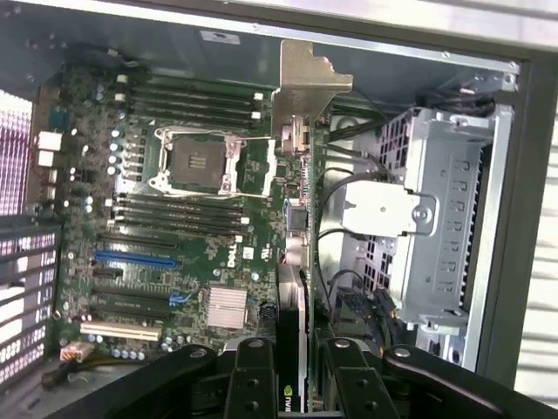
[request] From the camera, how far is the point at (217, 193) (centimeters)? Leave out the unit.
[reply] 38.6
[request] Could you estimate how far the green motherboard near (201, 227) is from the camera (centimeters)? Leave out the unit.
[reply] 38.7
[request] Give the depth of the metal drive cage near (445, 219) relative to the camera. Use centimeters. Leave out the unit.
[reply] 31.6
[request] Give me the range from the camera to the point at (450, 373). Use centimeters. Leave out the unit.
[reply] 8.9
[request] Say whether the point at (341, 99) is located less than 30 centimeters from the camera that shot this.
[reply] no
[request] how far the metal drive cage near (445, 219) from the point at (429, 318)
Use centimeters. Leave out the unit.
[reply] 9.2
